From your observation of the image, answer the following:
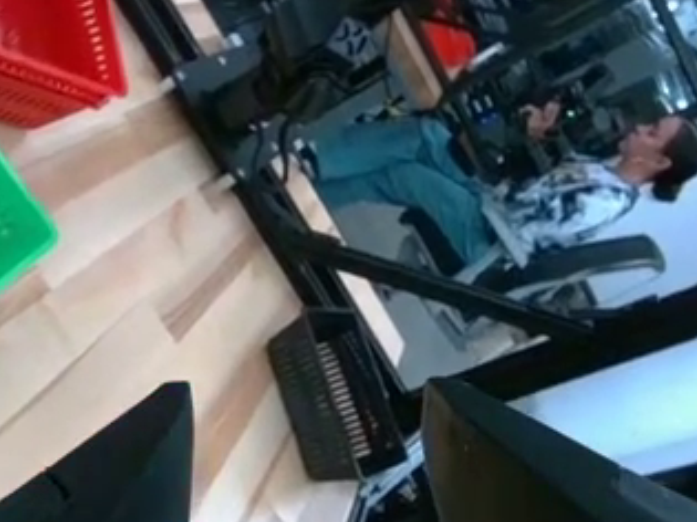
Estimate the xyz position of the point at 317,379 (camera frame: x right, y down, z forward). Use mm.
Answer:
(-29, 103, 623)

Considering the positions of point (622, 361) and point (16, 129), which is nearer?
point (16, 129)

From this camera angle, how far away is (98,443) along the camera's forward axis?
0.256ft

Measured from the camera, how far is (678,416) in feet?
14.454

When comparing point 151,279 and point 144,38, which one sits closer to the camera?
point 151,279

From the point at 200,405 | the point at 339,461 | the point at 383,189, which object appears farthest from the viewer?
the point at 383,189

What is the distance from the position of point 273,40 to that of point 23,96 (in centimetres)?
28.9

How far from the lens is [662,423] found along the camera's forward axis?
174.83 inches

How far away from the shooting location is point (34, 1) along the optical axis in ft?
1.607

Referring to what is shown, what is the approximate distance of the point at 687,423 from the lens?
14.422 feet

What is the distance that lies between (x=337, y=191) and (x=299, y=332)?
7.117 feet

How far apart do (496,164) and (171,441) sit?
2.342 metres

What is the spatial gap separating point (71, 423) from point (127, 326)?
96 millimetres

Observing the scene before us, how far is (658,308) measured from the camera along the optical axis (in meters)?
0.690

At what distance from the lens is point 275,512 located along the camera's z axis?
55.5 cm

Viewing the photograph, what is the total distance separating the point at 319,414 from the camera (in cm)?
61.7

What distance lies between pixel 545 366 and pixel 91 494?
698 mm

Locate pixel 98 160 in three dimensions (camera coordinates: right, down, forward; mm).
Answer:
(-196, -79, 541)

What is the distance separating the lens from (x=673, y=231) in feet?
14.690

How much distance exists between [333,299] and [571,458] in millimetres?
712

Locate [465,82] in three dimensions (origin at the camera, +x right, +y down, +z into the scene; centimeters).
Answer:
(35.1, -55.3, 233.2)

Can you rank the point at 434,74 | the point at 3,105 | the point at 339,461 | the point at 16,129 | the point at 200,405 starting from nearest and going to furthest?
the point at 3,105 → the point at 16,129 → the point at 200,405 → the point at 339,461 → the point at 434,74

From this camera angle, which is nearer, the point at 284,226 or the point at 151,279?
the point at 151,279
